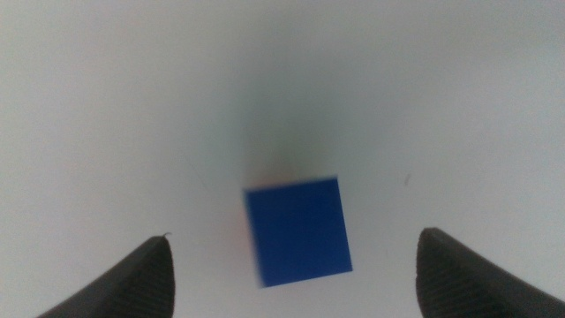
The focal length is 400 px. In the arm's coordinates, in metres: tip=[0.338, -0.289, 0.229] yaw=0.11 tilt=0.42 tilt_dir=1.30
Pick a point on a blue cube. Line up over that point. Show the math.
Blue cube: at (298, 229)
Where the gripper would land: (248, 204)
Error right in the picture ≈ 0.021 m
Error up in the picture ≈ -0.005 m
Picture right, in the arm's axes = (cos(yaw), sin(yaw)) = (cos(0.11), sin(0.11)) = (0.994, 0.110)
Picture up, in the arm's axes = (-sin(yaw), cos(yaw)) = (-0.110, 0.994)
Move = error right · picture right + error up · picture up = 0.021 · (0.994, 0.110) + (-0.005) · (-0.110, 0.994) = (0.021, -0.003) m
Goal = tip + move = (0.338, -0.289) + (0.021, -0.003) = (0.359, -0.292) m
Length of the move = √(0.021² + (-0.003)²) = 0.021 m
Already lined up (within 0.02 m)? 0.021 ≥ 0.02, so no
